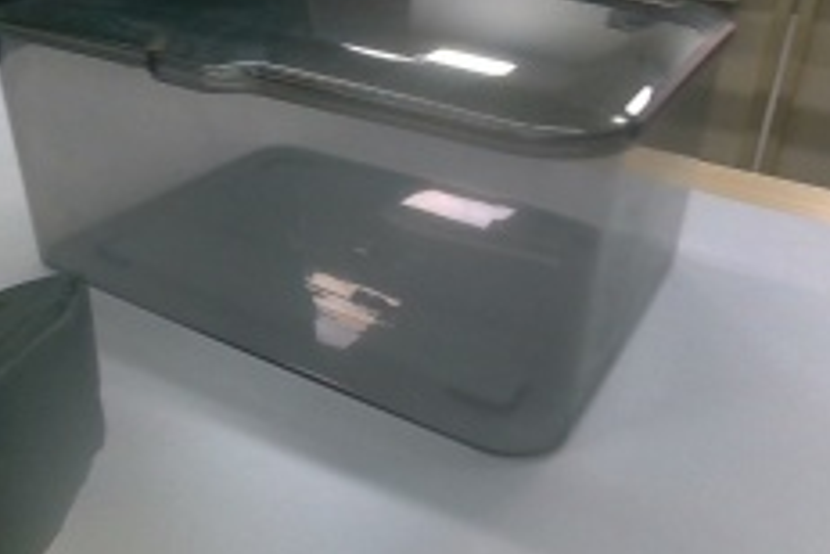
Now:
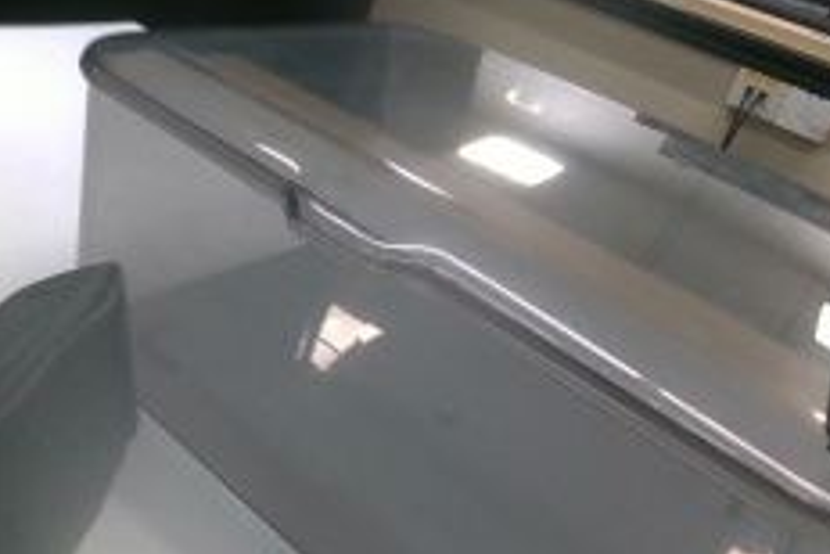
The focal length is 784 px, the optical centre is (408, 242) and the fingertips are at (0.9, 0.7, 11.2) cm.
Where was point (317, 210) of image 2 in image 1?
[171, 61]
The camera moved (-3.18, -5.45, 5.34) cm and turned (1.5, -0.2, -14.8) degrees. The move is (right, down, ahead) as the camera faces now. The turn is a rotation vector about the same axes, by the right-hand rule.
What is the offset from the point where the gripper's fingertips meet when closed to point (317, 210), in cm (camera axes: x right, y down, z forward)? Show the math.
Match in image 1: (171, 61)
Lens distortion: small
Without the rotation = (171, 61) rotated by (-1.5, 0.2, 14.8) degrees = (227, 29)
Parallax in y = 29 - 210 = -181 px
Pixels from centre = 29 - 242 = -213 px
Depth = (focal length * move down - pixels from centre * move ahead) / parallax = (784 * (-5.45) - (-213) * 5.34) / (-181) = (-4272.8 - (-1137.42)) / (-181) = -3135.38 / (-181) = 17.3 cm
Right of the camera = (x - centre x) * depth / focal length = (317 - 408) * 17.3 / 784 = -2.0 cm
Down from the camera = (y - centre y) * depth / focal length = (210 - 242) * 17.3 / 784 = -0.7 cm
From the fingertips = (right, down, depth) - fingertips = (-2.0, -0.7, 17.3) - (0.9, 0.7, 11.2) = (-2.9, -1.4, 6.1) cm
Is that point where the fingertips would close? no
